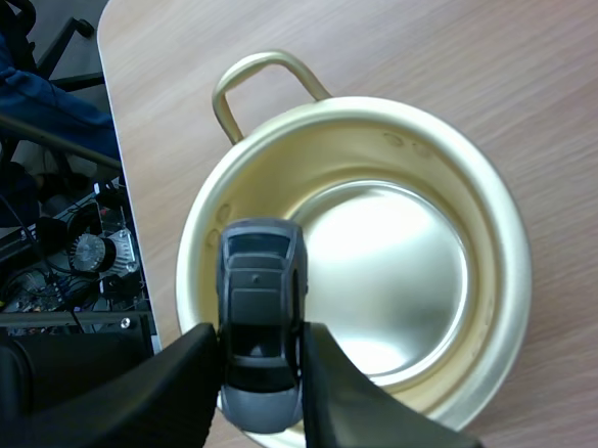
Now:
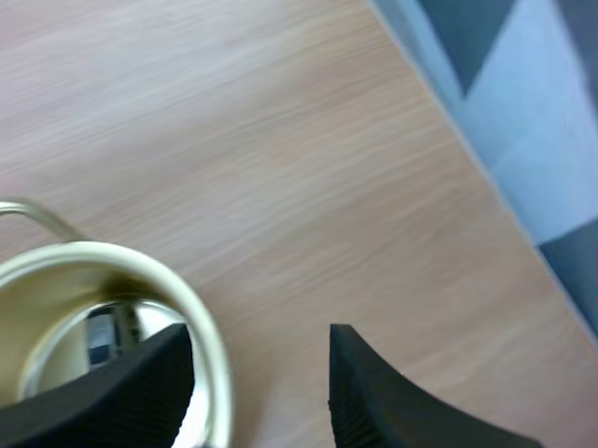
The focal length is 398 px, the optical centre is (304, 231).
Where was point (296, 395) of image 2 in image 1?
[581, 293]
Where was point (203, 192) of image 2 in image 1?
[446, 59]
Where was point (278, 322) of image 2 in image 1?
[552, 205]
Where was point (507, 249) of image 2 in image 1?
out of view
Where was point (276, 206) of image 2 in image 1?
[545, 63]
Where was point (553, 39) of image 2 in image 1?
out of view
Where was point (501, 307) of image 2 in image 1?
out of view
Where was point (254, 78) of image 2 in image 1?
out of view
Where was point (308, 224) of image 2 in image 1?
[595, 80]
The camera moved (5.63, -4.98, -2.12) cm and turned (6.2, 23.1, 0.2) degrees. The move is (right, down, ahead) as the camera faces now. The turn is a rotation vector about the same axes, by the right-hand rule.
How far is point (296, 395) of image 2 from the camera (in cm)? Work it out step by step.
Same point in image 1: (581, 293)
Lens distortion: small
Corrected for the turn = (581, 293) rotated by (-6.2, -23.1, -0.2) degrees = (390, 324)
Disparity in x = 390 - 296 = 94 px
Pixels from centre = 390 - 304 = 86 px
Depth = (focal length × move right - pixels from centre × move ahead) / disparity = (398 × 5.63 - 86 × (-2.12)) / 94 = (2240.74 - (-182.32)) / 94 = 2423.06 / 94 = 25.8 cm
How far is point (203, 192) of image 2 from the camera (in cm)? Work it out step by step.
Same point in image 1: (446, 59)
Lens distortion: small
Corrected for the turn = (446, 59) rotated by (-6.2, -23.1, -0.2) degrees = (277, 116)
Disparity in y = 116 - 192 = -76 px
Pixels from centre = 116 - 231 = -115 px
Depth = (focal length × move down - pixels from centre × move ahead) / disparity = (398 × (-4.98) - (-115) × (-2.12)) / (-76) = (-1982.04 - 243.8) / (-76) = -2225.84 / (-76) = 29.3 cm
